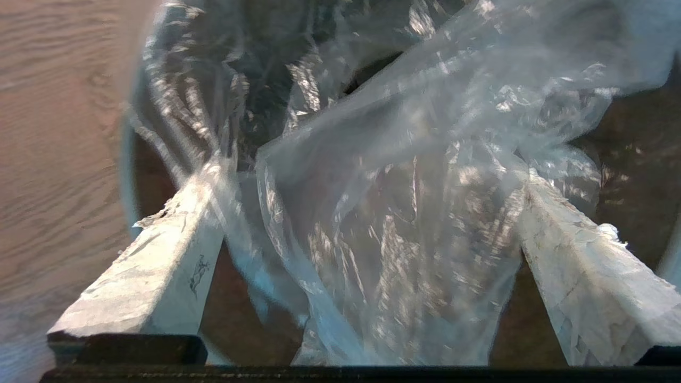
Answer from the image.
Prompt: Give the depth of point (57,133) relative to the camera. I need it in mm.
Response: 443 millimeters.

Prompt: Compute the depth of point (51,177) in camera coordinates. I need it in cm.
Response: About 45.3 centimeters from the camera.

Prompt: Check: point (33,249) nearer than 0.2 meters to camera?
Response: nope

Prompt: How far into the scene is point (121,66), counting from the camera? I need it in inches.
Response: I'd say 16.7 inches.

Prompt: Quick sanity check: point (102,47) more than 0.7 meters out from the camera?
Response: nope

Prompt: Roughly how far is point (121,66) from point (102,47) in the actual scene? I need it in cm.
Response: Roughly 3.1 centimeters in a straight line.

